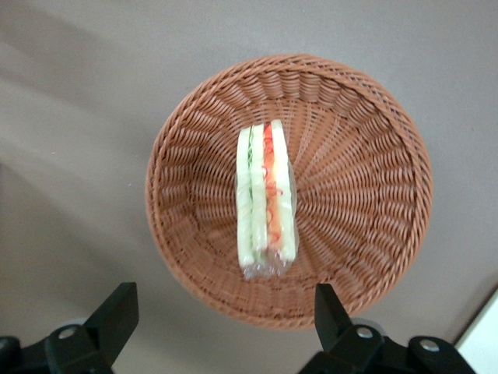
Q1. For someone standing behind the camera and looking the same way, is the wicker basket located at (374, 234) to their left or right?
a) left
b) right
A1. b

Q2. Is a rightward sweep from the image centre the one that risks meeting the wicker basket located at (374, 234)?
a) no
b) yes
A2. b

